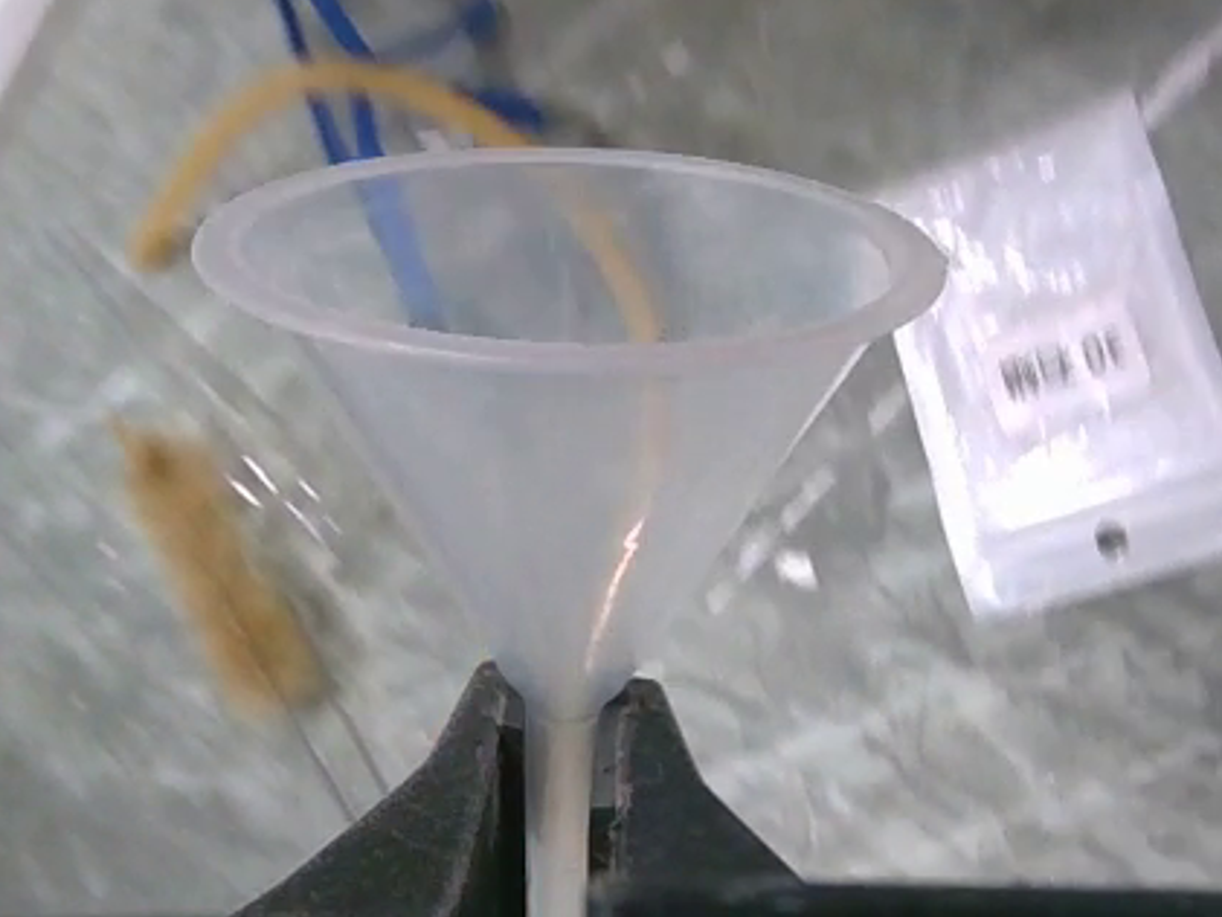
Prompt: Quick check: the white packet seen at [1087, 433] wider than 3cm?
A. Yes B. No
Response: A.

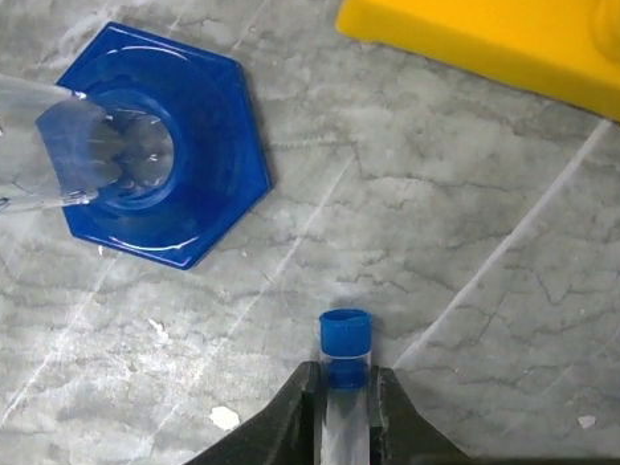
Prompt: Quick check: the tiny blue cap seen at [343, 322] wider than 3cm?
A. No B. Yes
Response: A.

